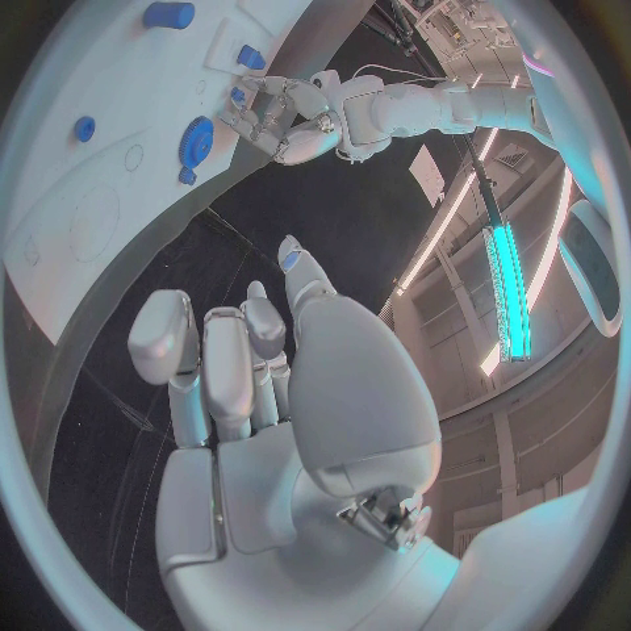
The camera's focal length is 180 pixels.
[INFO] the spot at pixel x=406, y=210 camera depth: 91.2 centimeters
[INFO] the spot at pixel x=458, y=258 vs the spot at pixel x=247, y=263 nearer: the spot at pixel x=247, y=263
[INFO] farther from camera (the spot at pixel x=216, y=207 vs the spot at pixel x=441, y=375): the spot at pixel x=441, y=375
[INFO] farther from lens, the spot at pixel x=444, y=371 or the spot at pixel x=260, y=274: the spot at pixel x=444, y=371
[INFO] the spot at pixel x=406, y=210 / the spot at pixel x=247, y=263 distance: 97.3 centimeters
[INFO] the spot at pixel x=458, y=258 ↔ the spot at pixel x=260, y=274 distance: 288.3 centimeters
